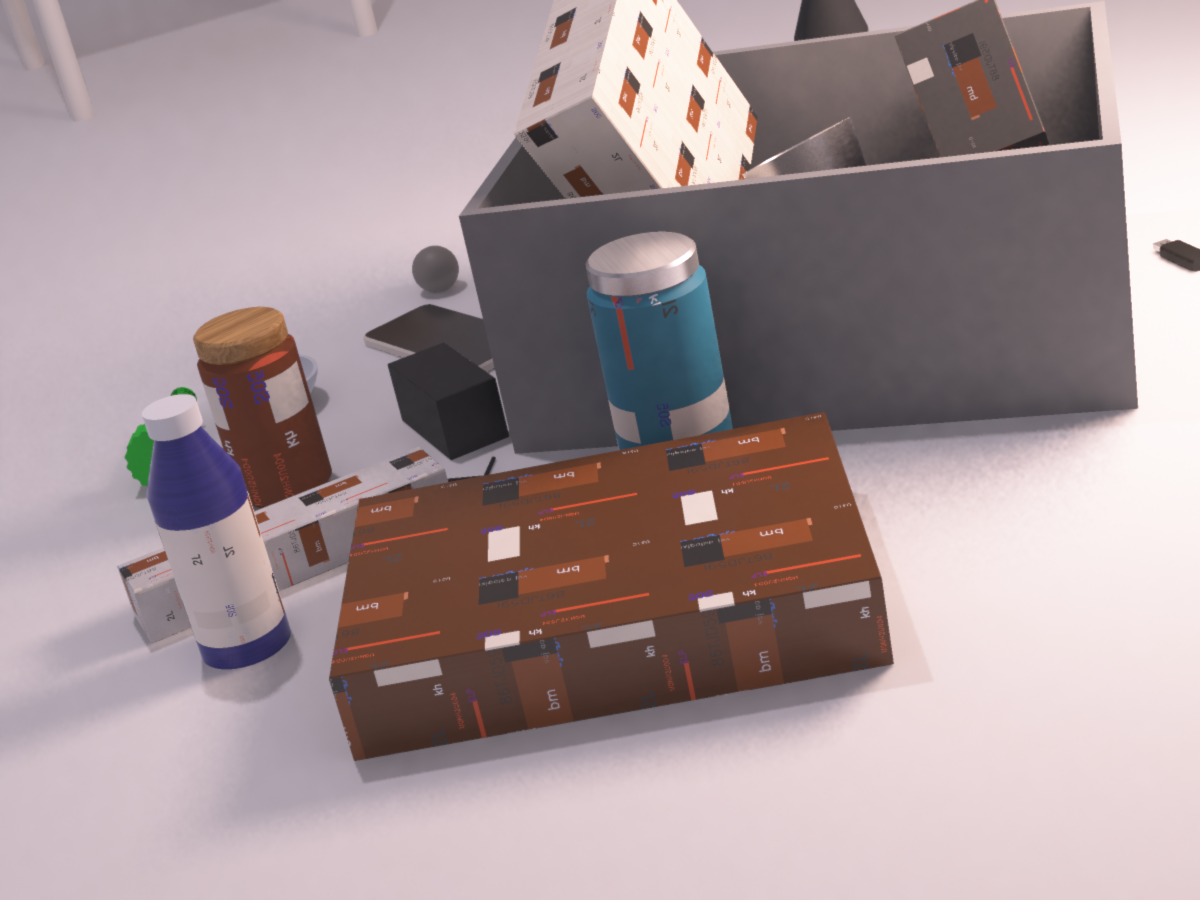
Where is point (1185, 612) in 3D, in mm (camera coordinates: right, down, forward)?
(294, 82, 925)

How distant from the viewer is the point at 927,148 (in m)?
1.37

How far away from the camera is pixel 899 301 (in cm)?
111.8

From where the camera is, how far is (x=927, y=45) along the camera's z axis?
1.16 meters

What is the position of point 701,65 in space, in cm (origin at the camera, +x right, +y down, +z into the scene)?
(7.2, -27.1, 129.7)

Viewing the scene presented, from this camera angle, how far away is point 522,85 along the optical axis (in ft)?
6.68

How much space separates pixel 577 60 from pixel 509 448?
259mm

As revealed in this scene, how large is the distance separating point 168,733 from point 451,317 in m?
0.52

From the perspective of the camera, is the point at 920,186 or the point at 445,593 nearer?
the point at 445,593

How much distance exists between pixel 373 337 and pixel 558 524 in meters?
0.46

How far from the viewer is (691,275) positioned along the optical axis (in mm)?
1069

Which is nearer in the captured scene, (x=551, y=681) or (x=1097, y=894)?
(x=1097, y=894)

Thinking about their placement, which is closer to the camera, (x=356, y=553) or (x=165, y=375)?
(x=356, y=553)

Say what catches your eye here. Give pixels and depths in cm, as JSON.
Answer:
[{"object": "box", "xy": [604, 588], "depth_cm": 94.8}]

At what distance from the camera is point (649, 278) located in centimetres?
105.4

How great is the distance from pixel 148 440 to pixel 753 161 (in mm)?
497

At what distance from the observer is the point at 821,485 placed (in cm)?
100.1

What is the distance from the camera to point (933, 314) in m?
1.12
